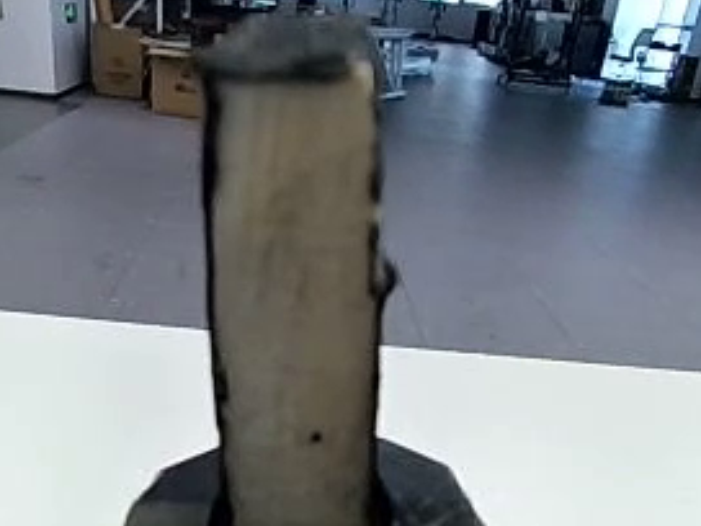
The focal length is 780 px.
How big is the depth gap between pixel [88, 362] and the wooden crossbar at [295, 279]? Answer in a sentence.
Pixel [88, 362] sits deeper in the scene than the wooden crossbar at [295, 279], by 331 mm.
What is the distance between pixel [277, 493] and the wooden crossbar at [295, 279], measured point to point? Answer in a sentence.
The Euclidean distance from pixel [277, 493] to the wooden crossbar at [295, 279] measures 18 mm.
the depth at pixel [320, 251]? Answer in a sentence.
Looking through the camera, pixel [320, 251] is about 63 mm away.
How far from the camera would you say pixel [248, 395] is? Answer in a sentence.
The estimated depth of pixel [248, 395] from the camera is 64 mm.
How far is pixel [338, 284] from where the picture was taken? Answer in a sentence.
The z-distance from the camera to pixel [338, 284] is 64 mm.
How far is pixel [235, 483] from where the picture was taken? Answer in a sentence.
The range from the camera to pixel [235, 483] is 65 mm.
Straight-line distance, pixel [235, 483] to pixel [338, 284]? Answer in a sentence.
The segment joining pixel [235, 483] and pixel [338, 284] has a length of 19 mm.
